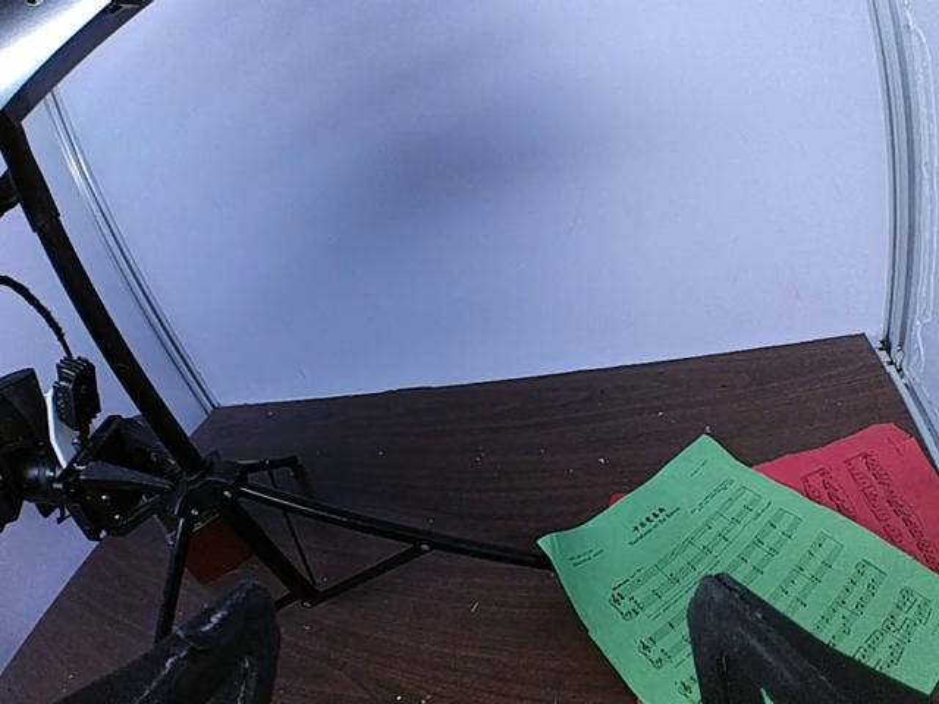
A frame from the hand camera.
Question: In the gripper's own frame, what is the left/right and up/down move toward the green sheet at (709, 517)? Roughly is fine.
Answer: Right by 19 centimetres / down by 18 centimetres.

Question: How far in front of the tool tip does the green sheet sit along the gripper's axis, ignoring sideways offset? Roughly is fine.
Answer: 22 centimetres.

